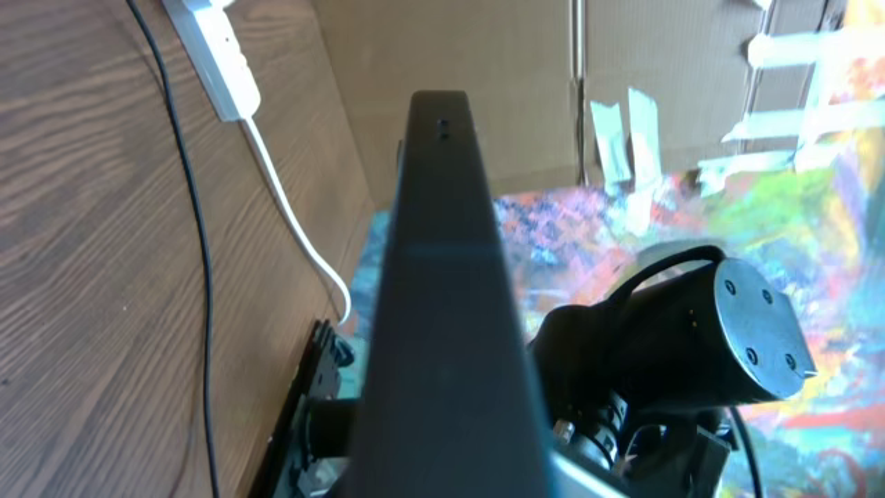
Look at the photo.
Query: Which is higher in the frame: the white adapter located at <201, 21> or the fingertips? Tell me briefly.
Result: In the frame, the white adapter located at <201, 21> appears higher than the fingertips.
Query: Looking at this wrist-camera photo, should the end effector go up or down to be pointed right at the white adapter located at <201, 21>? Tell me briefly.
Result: Up, toward the white adapter located at <201, 21>.
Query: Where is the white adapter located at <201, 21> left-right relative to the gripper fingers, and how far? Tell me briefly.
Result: Something like 22 centimeters to the left.
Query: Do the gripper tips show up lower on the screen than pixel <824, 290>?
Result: Yes.
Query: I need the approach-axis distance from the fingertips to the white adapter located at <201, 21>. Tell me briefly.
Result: Approximately 38 centimeters.
